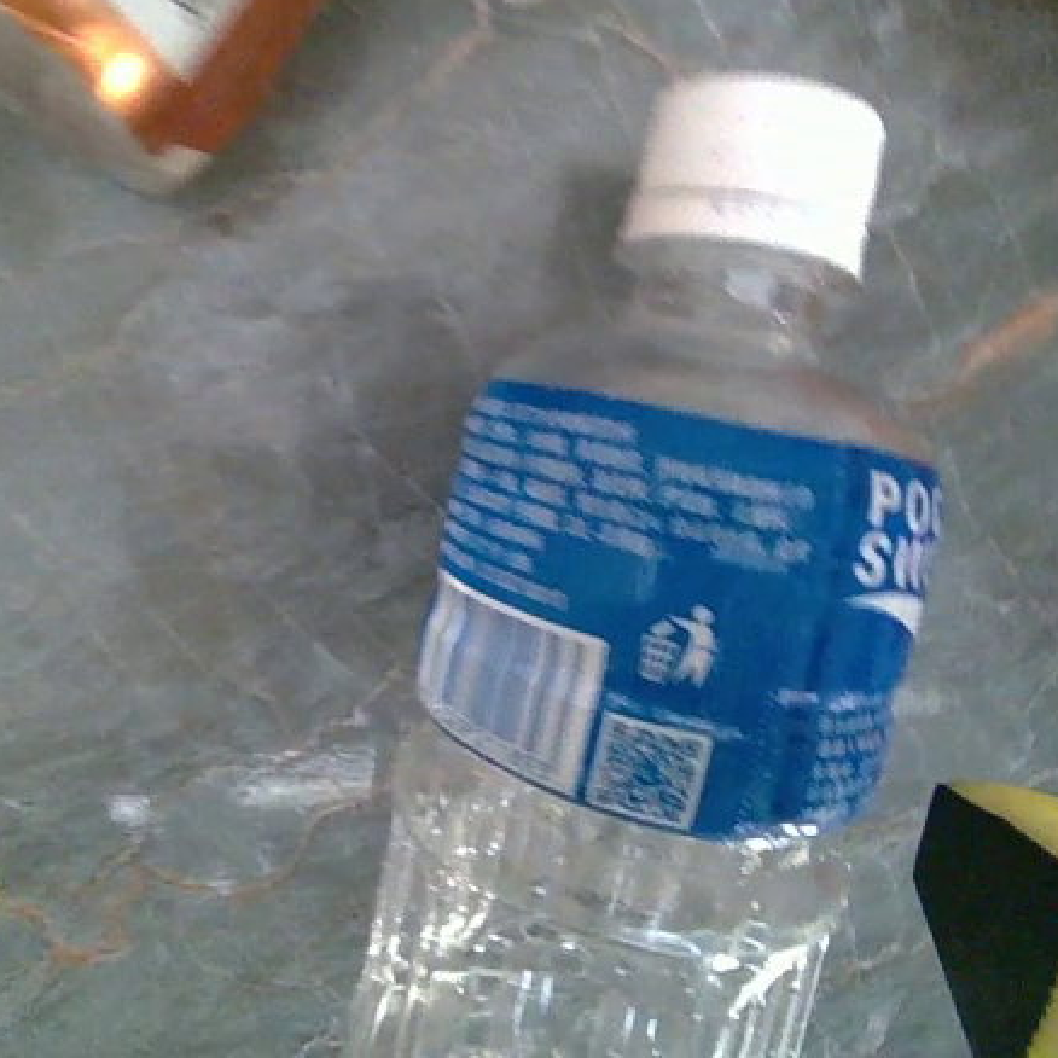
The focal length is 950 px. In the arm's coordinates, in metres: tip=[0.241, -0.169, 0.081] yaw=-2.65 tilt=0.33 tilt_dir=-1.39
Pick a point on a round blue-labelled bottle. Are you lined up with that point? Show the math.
Round blue-labelled bottle: at (667, 626)
Spot straight below the gripper: (430, 728)
Error right in the image ≈ 0.025 m
Error up in the image ≈ 0.016 m
Image right, in the arm's axes = (cos(yaw), sin(yaw)) = (cos(-2.65), sin(-2.65)) = (-0.882, -0.472)
Image up, in the arm's axes = (-sin(yaw), cos(yaw)) = (0.472, -0.882)
Move = error right · image right + error up · image up = 0.025 · (-0.882, -0.472) + 0.016 · (0.472, -0.882) = (-0.014, -0.026) m
Goal = tip + move = (0.241, -0.169) + (-0.014, -0.026) = (0.227, -0.195) m
Distance to move = √((-0.014)² + (-0.026)²) = 0.030 m
Lined up (within 0.02 m)? 0.030 ≥ 0.02, so no
